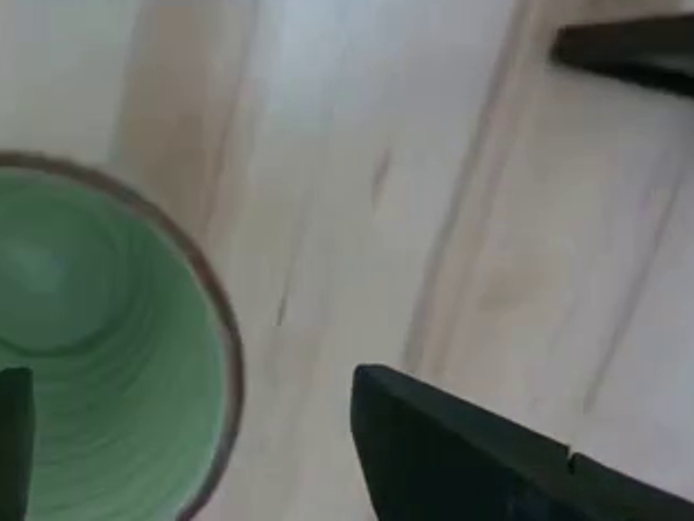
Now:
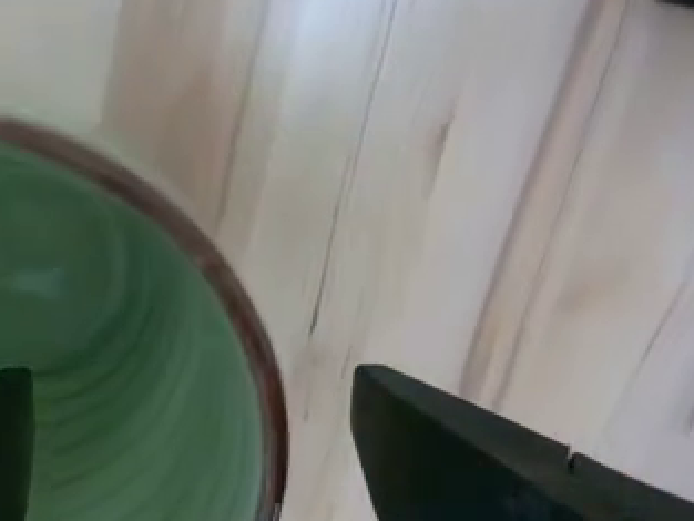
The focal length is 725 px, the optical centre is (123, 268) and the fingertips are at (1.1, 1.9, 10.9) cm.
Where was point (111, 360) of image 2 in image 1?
[115, 339]
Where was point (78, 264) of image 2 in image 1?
[90, 263]
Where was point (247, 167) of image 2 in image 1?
[227, 188]
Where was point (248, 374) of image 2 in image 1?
[225, 341]
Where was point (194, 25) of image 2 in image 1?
[186, 74]
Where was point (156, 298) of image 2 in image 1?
[154, 289]
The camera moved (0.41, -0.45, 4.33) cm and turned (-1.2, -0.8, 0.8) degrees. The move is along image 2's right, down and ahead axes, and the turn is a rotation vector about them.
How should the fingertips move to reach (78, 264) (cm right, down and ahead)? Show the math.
Same point in image 1: (90, 263)
Lens distortion: small
Corrected for the turn = (90, 263) rotated by (1.2, 0.8, -0.8) degrees = (100, 248)
Parallax in x = 100 - 78 = 22 px
Pixels from centre = 100 - 123 = -23 px
Depth = (focal length · move right - pixels from centre · move ahead) / parallax = (725 · 0.41 - (-23) · 4.33) / 22 = (297.25 - (-99.59)) / 22 = 396.84 / 22 = 18.0 cm
Right of the camera = (x - centre x) · depth / focal length = (78 - 123) · 18.0 / 725 = -1.1 cm
Down from the camera = (y - centre y) · depth / focal length = (264 - 268) · 18.0 / 725 = -0.1 cm
From the fingertips = (right, down, depth) - fingertips = (-1.1, -0.1, 18.0) - (1.1, 1.9, 10.9) = (-2.2, -2.0, 7.1) cm
Would the fingertips close on that exact spot? no
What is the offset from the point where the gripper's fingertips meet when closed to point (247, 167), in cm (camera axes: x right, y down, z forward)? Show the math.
Same point in image 1: (227, 188)
Lens distortion: small
Corrected for the turn = (227, 188) rotated by (1.2, 0.8, -0.8) degrees = (236, 171)
Parallax in x = 236 - 247 = -11 px
Pixels from centre = 236 - 123 = 113 px
Depth = (focal length · move right - pixels from centre · move ahead) / parallax = (725 · 0.41 - 113 · 4.33) / (-11) = (297.25 - 489.29) / (-11) = -192.04 / (-11) = 17.5 cm
Right of the camera = (x - centre x) · depth / focal length = (247 - 123) · 17.5 / 725 = 3.0 cm
Down from the camera = (y - centre y) · depth / focal length = (167 - 268) · 17.5 / 725 = -2.4 cm
From the fingertips = (right, down, depth) - fingertips = (3.0, -2.4, 17.5) - (1.1, 1.9, 10.9) = (1.9, -4.3, 6.6) cm
Would the fingertips close on that exact spot? no
